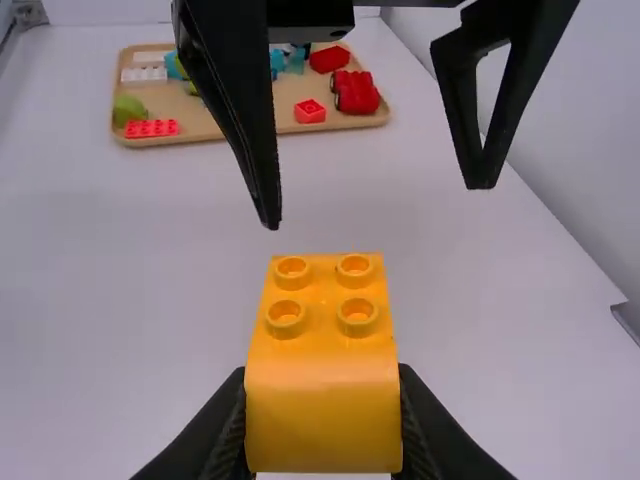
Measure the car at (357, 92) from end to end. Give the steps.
True size: about 6.4 cm
Endpoints: (333, 92), (378, 92)
Size in pixels = 378 - 333 = 45 px
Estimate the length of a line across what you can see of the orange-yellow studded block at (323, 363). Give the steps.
True size: about 3.1 cm
Endpoints: (247, 365), (396, 362)
Size in pixels = sqrt((396 - 247)^2 + (365 - 362)^2) = 149 px
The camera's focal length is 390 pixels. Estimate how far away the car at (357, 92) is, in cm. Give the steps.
Depth = focal length * true size / size in pixels = 390 * 6.4 / 45 = 55.5 cm
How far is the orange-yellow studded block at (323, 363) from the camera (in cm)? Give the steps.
Depth = focal length * true size / size in pixels = 390 * 3.1 / 149 = 8.1 cm
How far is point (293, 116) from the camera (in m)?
0.55
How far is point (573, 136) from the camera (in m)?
0.46
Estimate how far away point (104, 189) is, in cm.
43.3
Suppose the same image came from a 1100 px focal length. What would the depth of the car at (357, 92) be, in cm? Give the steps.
Depth = focal length * true size / size in pixels = 1100 * 6.4 / 45 = 156.4 cm
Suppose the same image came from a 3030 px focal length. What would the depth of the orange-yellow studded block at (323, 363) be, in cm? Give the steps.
Depth = focal length * true size / size in pixels = 3030 * 3.1 / 149 = 63.0 cm
